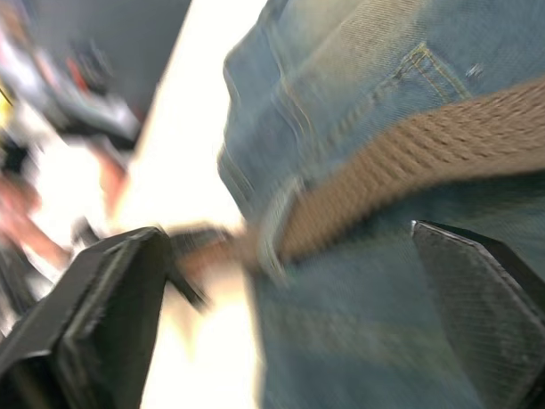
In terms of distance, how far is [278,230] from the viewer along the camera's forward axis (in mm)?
190

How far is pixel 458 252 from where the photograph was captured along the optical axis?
8.8 centimetres

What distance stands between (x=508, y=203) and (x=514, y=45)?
0.302 feet

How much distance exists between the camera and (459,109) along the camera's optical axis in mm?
108

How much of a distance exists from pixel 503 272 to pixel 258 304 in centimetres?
20.1

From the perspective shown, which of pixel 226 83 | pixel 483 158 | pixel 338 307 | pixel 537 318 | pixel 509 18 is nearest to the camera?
pixel 537 318

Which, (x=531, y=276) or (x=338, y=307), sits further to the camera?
(x=338, y=307)

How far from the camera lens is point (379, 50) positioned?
20.6cm

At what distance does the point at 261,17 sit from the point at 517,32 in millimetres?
227

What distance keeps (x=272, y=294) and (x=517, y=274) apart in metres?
0.139

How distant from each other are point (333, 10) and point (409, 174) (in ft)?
0.629

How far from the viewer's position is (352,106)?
227mm

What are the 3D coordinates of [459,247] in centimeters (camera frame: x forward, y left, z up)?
(8.7, -4.7, -1.1)

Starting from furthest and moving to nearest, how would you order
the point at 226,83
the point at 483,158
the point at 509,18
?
the point at 226,83 → the point at 509,18 → the point at 483,158

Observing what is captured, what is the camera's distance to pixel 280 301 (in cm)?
19.1

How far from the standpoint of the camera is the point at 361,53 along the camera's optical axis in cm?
21.9

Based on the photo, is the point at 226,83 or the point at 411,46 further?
the point at 226,83

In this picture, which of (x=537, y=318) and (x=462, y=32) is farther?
(x=462, y=32)

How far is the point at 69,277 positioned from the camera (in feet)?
0.228

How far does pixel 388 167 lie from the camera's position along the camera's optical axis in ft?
0.366

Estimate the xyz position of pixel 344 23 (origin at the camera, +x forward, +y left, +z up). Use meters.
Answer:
(0.237, -0.050, 0.125)

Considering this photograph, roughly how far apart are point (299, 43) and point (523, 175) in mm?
230

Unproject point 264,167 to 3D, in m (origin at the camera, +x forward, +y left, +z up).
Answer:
(0.288, 0.006, 0.030)
